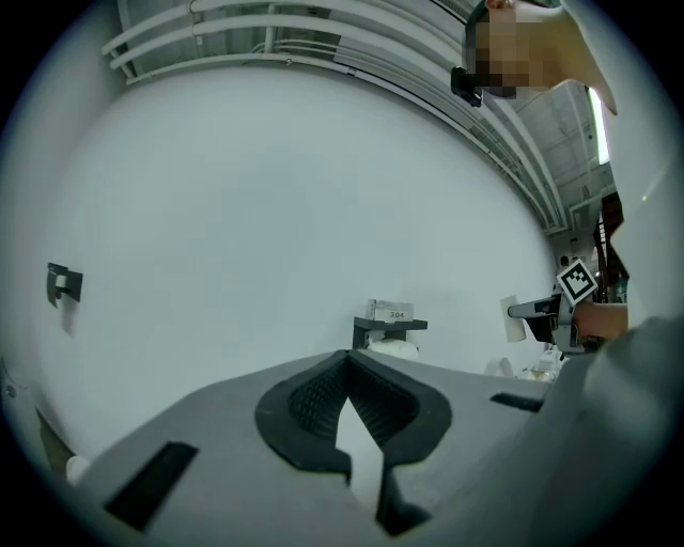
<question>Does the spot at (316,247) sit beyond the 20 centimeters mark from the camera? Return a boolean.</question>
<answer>true</answer>
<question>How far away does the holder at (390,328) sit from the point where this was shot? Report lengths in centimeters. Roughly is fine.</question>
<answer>34</answer>
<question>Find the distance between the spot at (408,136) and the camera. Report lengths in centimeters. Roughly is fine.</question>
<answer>67</answer>
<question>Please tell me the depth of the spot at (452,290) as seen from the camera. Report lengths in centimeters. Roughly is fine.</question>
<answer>54</answer>
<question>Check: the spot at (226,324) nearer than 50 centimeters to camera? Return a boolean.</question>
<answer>true</answer>
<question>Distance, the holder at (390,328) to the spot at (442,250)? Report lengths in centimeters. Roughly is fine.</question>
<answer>41</answer>
